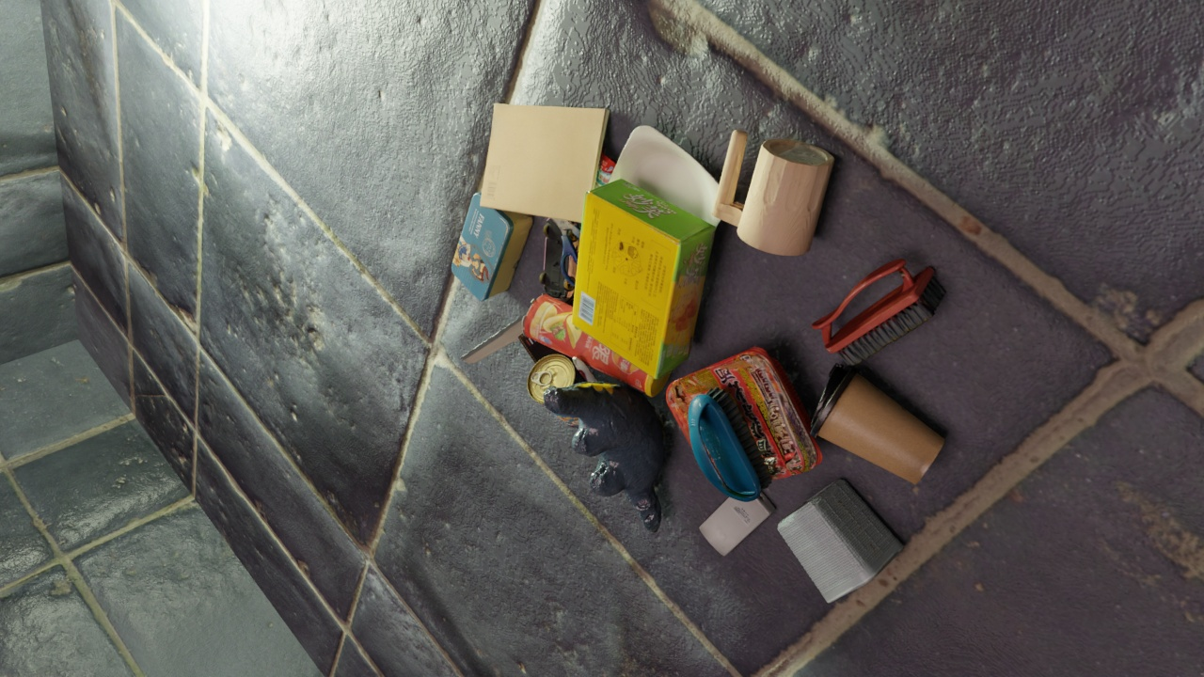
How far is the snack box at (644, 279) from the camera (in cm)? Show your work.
Edge pixels: (654, 195), (621, 357)
Actual size parallel to the image plane: about 20.9 cm
Apparent size = sqrt((654 - 621)^2 + (357 - 195)^2) = 165 px
Focal length: about 860 px
Distance = focal length * actual size / apparent size = 860 * 20.9 / 165 = 108.9 cm
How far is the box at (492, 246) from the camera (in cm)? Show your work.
Edge pixels: (509, 212), (477, 299)
Actual size parallel to the image plane: about 14.3 cm
Apparent size = sqrt((509 - 477)^2 + (299 - 212)^2) = 93 px
Distance = focal length * actual size / apparent size = 860 * 14.3 / 93 = 132.2 cm
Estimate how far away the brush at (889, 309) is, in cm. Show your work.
Edge pixels: (824, 345), (935, 271)
Actual size parallel to the image plane: about 14.5 cm
Apparent size = sqrt((935 - 824)^2 + (345 - 271)^2) = 133 px
Distance = focal length * actual size / apparent size = 860 * 14.5 / 133 = 93.8 cm
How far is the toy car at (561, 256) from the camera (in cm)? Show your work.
Edge pixels: (562, 220), (556, 297)
Actual size parallel to the image plane: about 11.2 cm
Apparent size = sqrt((562 - 556)^2 + (297 - 220)^2) = 77 px
Distance = focal length * actual size / apparent size = 860 * 11.2 / 77 = 125.1 cm
